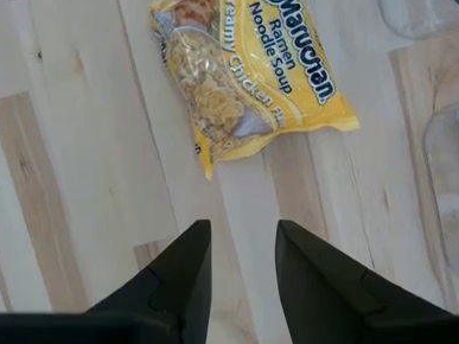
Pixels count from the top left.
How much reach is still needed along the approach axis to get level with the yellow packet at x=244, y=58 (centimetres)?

19.4

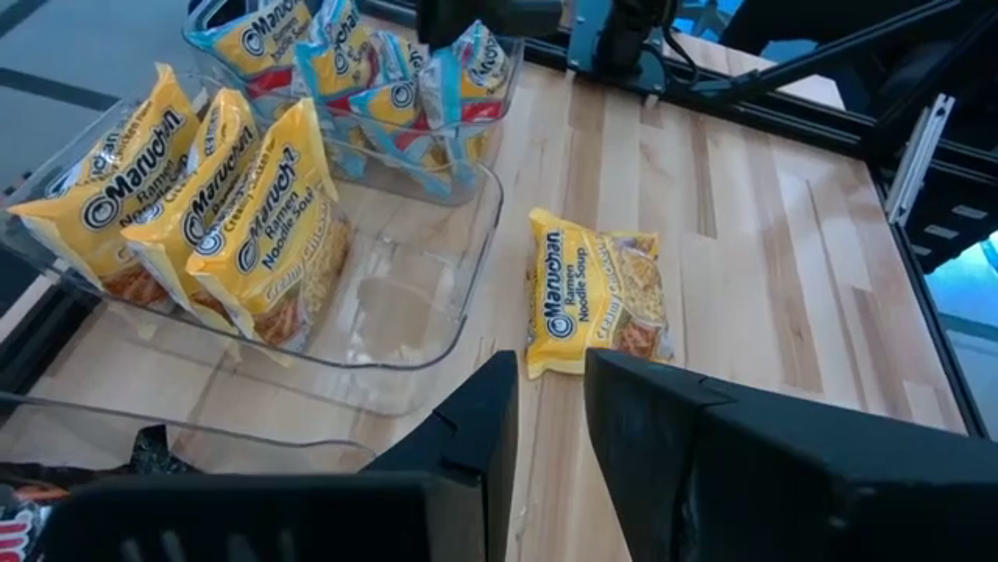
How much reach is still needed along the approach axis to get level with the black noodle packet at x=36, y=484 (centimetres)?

8.3

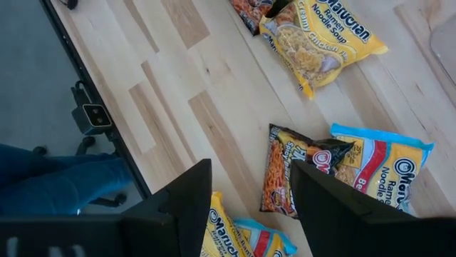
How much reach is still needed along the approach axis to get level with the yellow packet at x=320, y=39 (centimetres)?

24.3

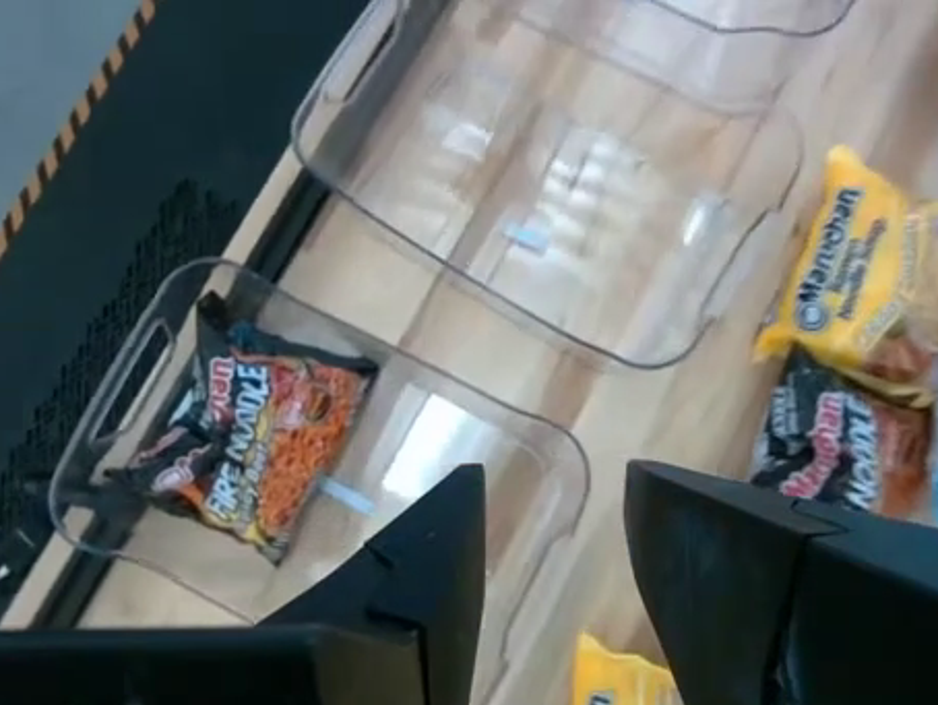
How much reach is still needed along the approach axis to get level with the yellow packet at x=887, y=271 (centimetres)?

33.0

